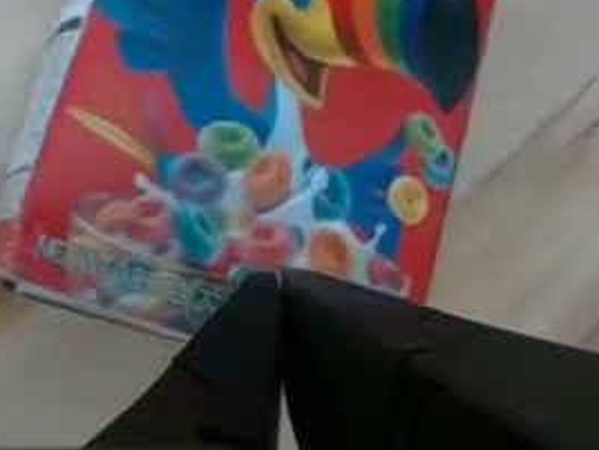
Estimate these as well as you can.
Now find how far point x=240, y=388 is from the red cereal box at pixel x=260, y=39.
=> 80 millimetres
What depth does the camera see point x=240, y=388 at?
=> 67 millimetres
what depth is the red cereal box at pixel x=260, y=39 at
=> 130 millimetres
